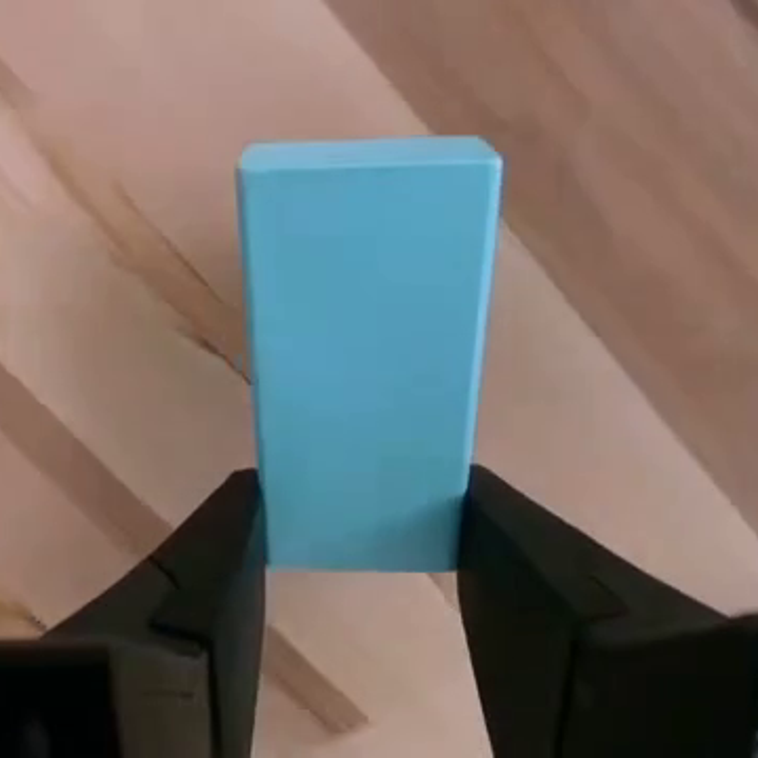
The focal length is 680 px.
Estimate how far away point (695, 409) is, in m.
0.12
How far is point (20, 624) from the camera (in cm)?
16.0
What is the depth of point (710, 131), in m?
0.10
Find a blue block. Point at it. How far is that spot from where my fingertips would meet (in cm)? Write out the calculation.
Where the fingertips would meet: pixel (354, 496), depth ≈ 10.9 cm
Blue block: pixel (371, 211), depth ≈ 7.7 cm
Forward = object depth − fingertip depth = 7.7 − 10.9 = -3.2 cm
Right of the fingertips ≈ -0.1 cm
Down from the fingertips ≈ -3.8 cm
Total distance = √(forward² + right² + down²) = √((-3.2)² + (-0.1)² + (-3.8)²) = 5.0 cm
